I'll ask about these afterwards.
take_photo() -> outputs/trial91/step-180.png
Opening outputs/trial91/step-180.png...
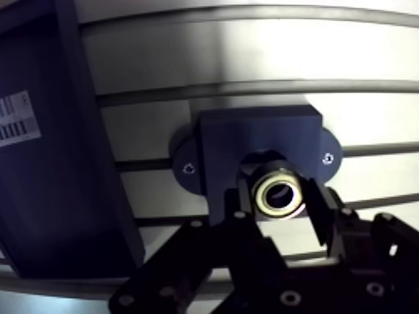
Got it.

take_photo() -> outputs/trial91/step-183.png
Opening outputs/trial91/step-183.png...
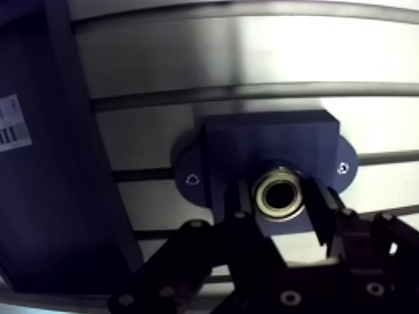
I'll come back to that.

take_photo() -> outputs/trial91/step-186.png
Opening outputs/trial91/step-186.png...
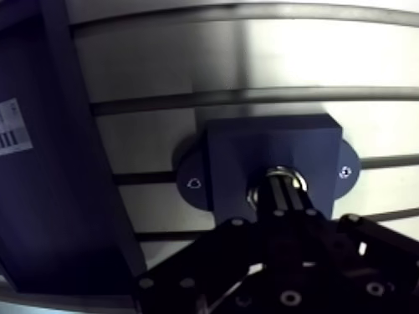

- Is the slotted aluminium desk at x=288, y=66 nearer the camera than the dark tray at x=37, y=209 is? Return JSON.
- {"value": true}
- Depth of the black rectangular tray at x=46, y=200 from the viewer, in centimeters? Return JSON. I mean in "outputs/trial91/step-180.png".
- {"value_cm": 23.4}
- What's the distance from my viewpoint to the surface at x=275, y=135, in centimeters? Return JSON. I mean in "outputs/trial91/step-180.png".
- {"value_cm": 19.1}
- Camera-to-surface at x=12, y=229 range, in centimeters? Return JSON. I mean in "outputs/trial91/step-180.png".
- {"value_cm": 24.4}
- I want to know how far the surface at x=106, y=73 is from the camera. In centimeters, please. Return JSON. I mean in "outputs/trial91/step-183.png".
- {"value_cm": 18.0}
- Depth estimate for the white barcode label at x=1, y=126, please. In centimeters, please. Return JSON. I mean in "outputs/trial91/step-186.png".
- {"value_cm": 18.4}
